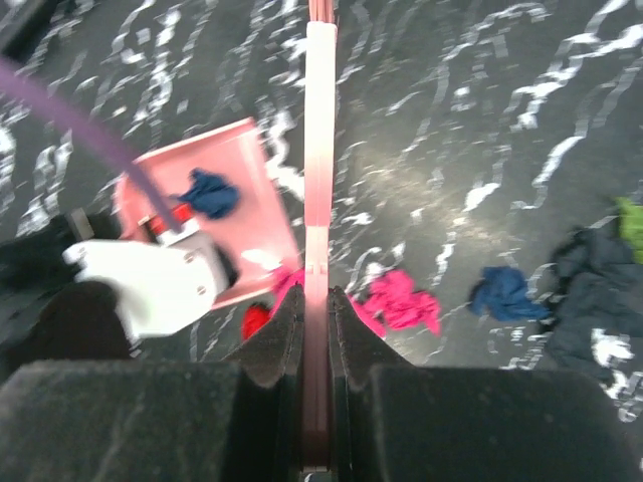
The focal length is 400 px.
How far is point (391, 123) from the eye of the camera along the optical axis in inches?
12.87

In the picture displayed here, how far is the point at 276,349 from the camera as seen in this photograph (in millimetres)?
87

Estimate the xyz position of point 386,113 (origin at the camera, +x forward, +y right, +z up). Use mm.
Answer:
(327, 53, 109)

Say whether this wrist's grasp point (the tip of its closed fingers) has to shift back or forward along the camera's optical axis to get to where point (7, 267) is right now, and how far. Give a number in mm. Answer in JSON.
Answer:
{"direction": "forward", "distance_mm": 57}

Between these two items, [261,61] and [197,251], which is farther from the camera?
[261,61]

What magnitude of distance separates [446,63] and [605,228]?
0.613 feet

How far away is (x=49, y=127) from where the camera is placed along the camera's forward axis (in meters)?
0.36

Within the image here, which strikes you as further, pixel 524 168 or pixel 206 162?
pixel 206 162

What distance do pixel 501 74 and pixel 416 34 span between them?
76mm

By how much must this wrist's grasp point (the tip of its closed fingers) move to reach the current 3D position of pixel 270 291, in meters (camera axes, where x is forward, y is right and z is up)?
(0.207, -0.045, -0.022)

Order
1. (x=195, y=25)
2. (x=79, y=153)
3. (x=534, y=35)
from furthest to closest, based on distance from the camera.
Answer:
1. (x=79, y=153)
2. (x=195, y=25)
3. (x=534, y=35)

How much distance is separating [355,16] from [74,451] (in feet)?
1.17

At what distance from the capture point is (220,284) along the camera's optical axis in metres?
0.24

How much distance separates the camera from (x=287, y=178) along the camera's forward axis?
0.34m

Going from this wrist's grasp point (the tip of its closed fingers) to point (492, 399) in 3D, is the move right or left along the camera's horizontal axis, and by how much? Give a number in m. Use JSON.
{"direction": "right", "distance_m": 0.016}

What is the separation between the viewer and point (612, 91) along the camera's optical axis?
0.31m

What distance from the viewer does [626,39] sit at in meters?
0.30

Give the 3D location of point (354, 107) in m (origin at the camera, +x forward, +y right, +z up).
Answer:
(0.329, 0.027, 0.115)

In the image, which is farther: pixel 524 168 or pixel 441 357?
pixel 441 357

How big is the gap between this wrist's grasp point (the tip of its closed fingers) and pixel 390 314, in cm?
19.8

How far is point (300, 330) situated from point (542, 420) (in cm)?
7.2

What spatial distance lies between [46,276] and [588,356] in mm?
391

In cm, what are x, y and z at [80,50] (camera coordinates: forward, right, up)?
(34.8, -21.6, 17.4)

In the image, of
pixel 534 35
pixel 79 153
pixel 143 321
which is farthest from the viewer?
pixel 79 153

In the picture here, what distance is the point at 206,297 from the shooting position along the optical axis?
22.7 centimetres

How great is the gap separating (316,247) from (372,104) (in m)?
0.24

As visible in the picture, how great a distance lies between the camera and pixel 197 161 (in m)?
0.35
